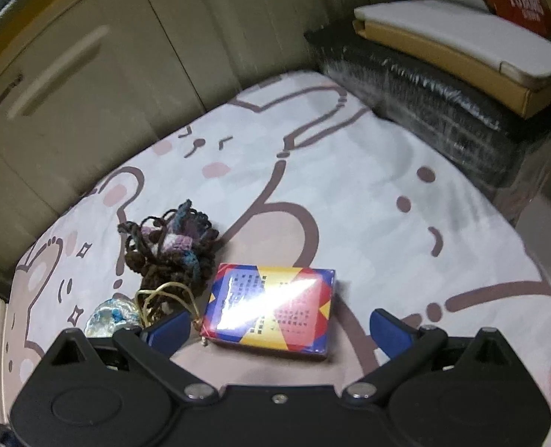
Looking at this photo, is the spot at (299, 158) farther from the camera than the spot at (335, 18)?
no
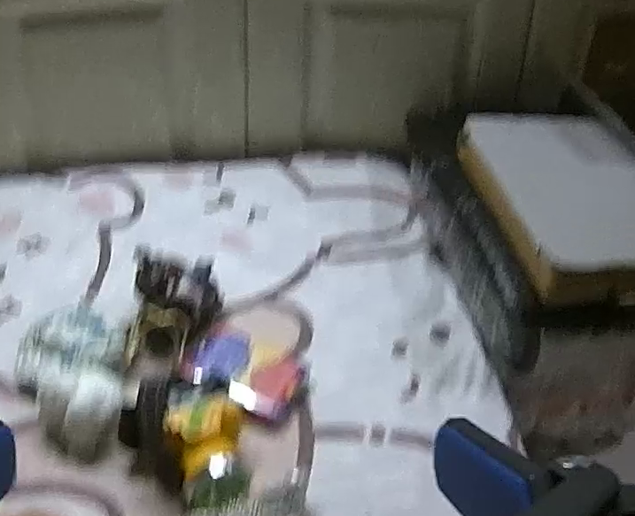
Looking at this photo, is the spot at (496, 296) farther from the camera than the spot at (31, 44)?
no
